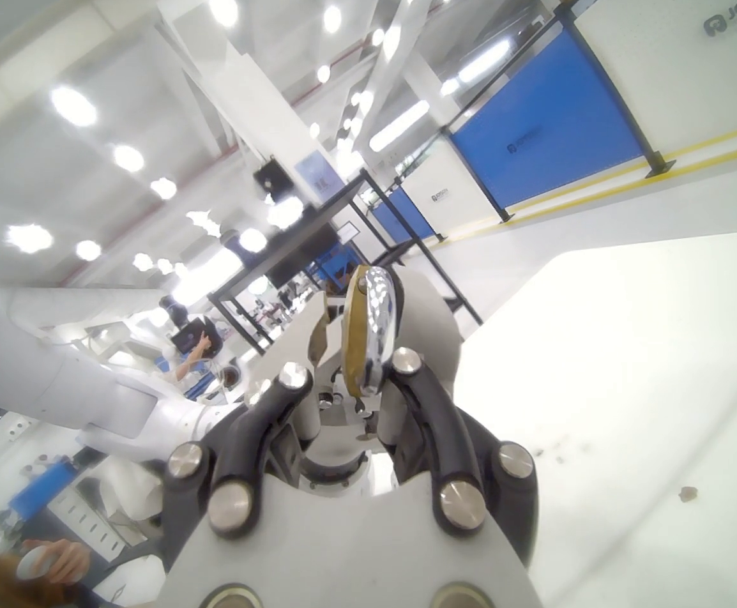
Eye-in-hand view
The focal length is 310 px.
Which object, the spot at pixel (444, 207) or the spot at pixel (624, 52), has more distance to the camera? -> The spot at pixel (444, 207)
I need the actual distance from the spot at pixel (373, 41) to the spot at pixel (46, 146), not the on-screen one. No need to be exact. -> 4.7 meters
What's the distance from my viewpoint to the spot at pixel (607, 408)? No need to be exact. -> 0.3 meters
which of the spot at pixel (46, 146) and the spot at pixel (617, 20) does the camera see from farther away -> The spot at pixel (46, 146)
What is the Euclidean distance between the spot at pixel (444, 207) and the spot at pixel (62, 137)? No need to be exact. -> 4.6 meters
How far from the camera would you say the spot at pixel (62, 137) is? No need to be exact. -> 3.1 meters
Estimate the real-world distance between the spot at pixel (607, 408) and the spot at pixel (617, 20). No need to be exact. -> 2.2 meters
